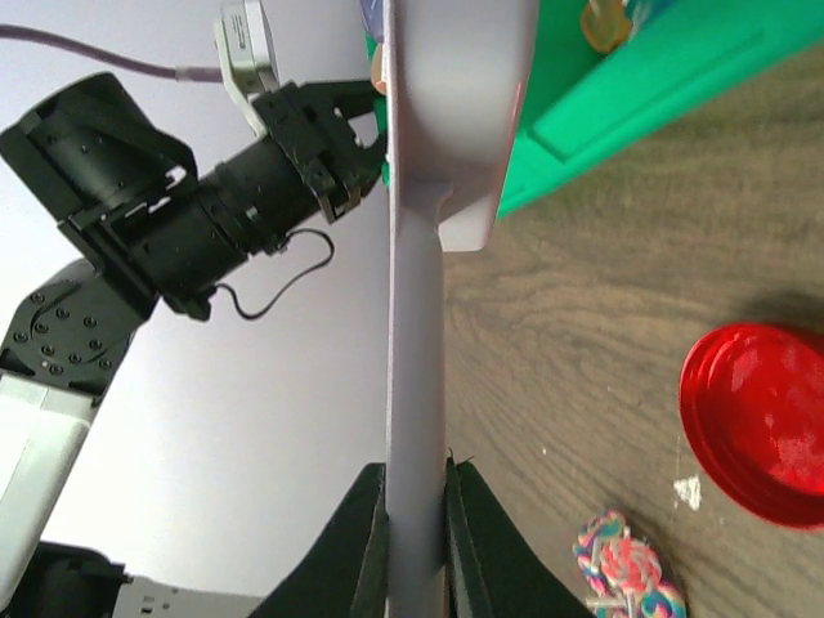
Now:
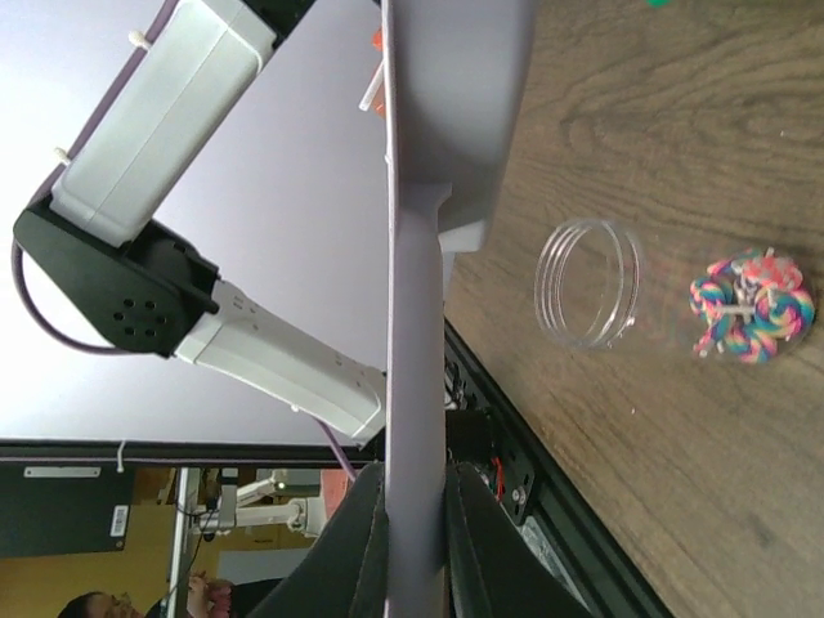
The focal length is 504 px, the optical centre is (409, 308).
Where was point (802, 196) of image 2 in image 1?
[641, 465]
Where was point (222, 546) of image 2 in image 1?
out of view
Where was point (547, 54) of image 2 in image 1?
hidden
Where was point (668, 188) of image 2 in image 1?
[539, 408]
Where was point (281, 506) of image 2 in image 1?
out of view
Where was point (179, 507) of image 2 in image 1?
out of view
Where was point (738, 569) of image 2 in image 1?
out of view
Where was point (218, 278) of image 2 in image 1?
[125, 577]
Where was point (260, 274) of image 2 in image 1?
[215, 474]
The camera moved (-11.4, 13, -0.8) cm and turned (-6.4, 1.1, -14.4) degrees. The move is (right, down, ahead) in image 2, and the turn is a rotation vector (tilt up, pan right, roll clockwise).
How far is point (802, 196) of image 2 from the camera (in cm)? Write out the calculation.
In image 1: (641, 465)
Lens distortion: small
Without the rotation = (641, 465) rotated by (6.4, -1.1, 14.4) degrees = (585, 453)
Parallax in y = 453 - 196 = 257 px
Pixels from centre = 453 - 308 = 145 px
Depth = (focal length * move down - pixels from centre * move ahead) / parallax = (504 * 13 - 145 * (-0.8)) / 257 = (6552 - (-116)) / 257 = 6668 / 257 = 25.9 cm
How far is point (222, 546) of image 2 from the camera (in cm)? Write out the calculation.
In image 1: out of view, so can't triangulate
Depth ~ 312.8 cm
